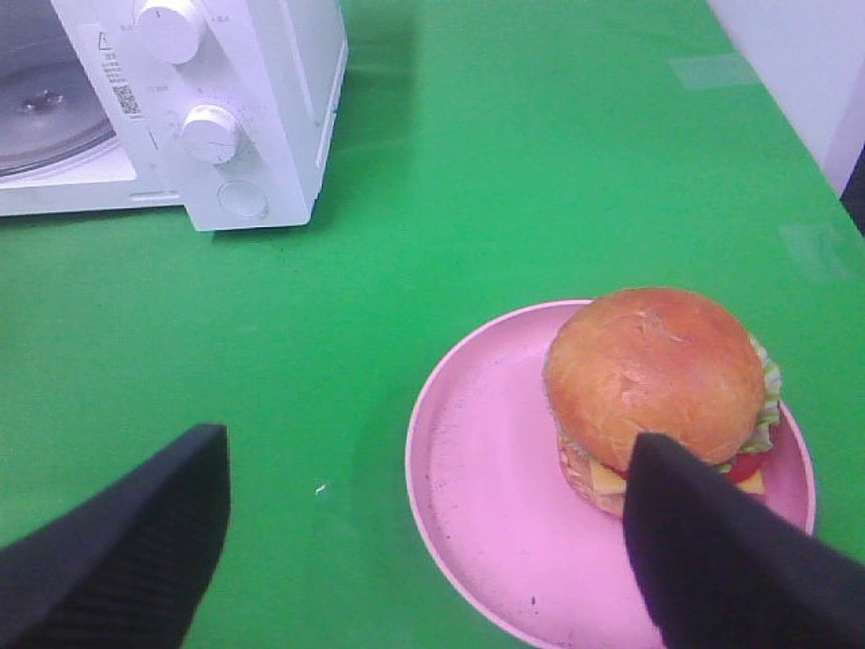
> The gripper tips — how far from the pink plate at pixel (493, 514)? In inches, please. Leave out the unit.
9.9
